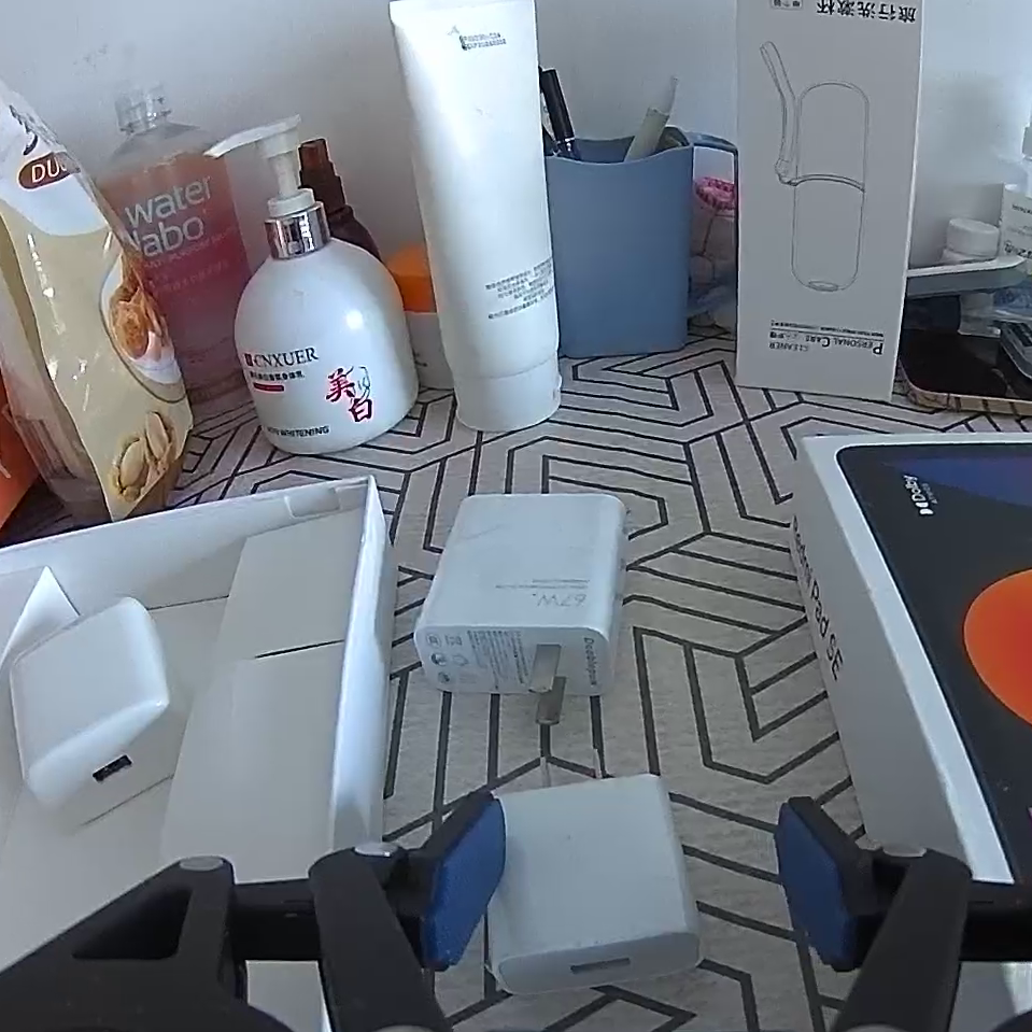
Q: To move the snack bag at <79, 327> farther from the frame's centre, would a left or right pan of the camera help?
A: right
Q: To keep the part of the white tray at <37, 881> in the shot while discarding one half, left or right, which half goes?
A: right
